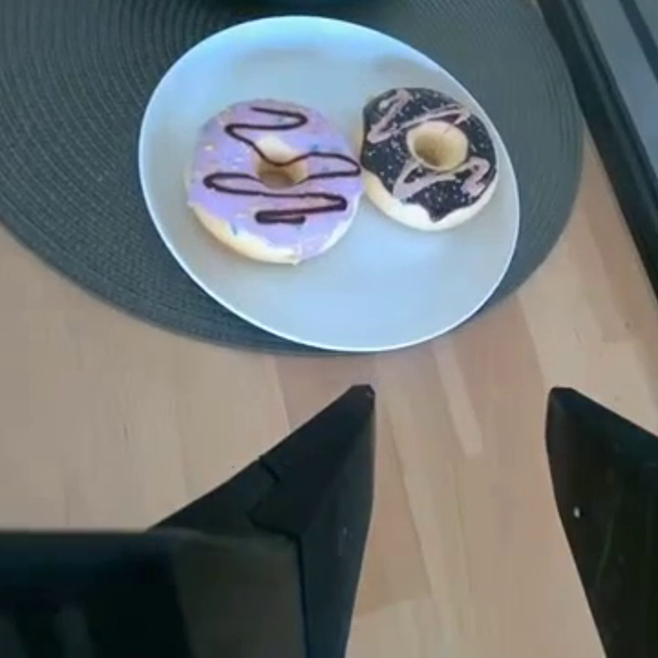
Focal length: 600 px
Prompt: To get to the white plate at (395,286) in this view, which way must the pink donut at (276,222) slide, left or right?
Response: Right

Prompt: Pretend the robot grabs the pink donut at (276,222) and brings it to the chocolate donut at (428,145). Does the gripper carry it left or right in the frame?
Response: Right

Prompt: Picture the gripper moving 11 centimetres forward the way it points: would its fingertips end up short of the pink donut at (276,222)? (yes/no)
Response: Yes

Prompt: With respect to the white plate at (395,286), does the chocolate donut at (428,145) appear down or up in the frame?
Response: Up

